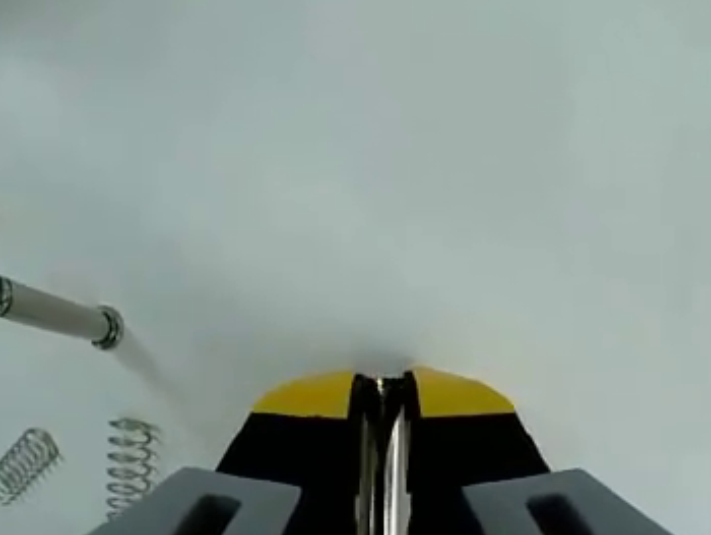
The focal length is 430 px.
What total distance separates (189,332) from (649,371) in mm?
160

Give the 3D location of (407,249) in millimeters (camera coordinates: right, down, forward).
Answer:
(17, -6, 143)

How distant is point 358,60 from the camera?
0.163 m

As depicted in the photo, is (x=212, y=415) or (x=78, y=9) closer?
(x=212, y=415)

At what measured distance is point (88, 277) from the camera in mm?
150

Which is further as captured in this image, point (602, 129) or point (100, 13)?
point (100, 13)

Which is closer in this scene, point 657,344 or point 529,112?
point 657,344

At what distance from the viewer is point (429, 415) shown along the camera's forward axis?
87 millimetres

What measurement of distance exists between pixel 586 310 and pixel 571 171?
0.170 feet

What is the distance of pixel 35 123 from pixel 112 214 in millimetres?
91

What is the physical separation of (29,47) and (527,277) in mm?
311

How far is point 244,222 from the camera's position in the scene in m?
0.150

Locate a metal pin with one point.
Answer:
(382, 487)

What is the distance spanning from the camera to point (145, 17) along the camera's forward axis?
0.185m

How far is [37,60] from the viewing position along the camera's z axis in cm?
18.9

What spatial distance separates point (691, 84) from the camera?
0.483 feet

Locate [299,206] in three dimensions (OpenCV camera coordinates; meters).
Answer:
(-0.020, -0.021, 0.149)

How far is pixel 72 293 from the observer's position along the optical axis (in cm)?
14.9
